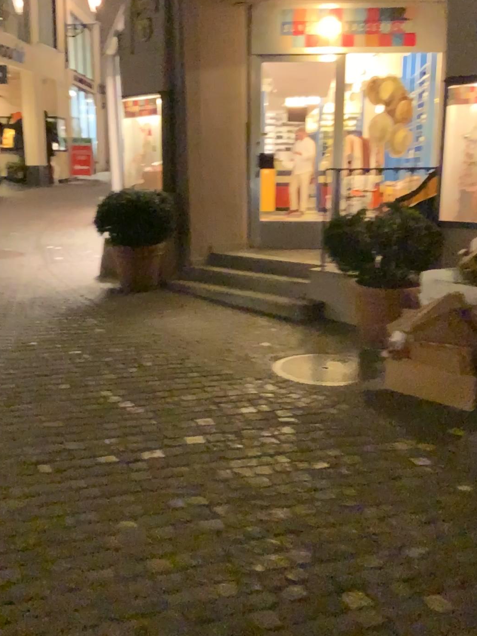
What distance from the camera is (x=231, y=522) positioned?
2831 millimetres

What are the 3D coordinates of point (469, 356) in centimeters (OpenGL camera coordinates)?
(133, -23, -423)

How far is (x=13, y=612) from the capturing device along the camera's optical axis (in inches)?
87.2

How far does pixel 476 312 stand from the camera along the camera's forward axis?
14.1 ft

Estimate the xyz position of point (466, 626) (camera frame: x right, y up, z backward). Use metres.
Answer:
(0.70, -0.95, -2.23)

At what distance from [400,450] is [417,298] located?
155 cm

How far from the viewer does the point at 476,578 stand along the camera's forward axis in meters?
2.50

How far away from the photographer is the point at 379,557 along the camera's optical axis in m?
2.60

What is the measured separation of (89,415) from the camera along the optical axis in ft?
12.8

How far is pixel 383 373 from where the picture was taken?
14.9 feet

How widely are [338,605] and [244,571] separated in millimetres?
352

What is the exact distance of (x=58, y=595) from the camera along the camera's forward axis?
2.31m

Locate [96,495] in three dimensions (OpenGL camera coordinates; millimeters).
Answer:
(-590, -736, -3021)

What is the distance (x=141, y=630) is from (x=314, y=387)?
2.52m

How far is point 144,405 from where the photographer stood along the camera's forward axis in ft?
13.5
